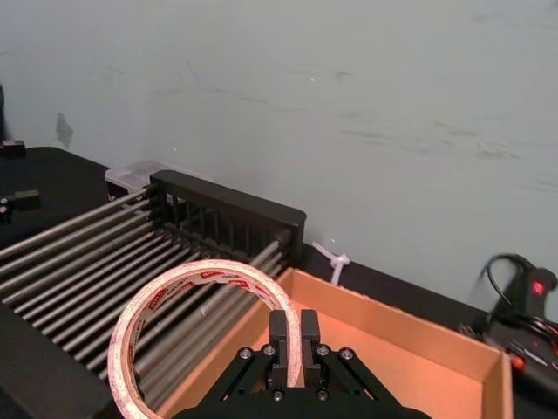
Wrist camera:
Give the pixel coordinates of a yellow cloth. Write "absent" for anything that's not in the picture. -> absent
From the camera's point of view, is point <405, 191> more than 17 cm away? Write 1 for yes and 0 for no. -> 1
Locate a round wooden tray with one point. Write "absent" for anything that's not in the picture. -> absent
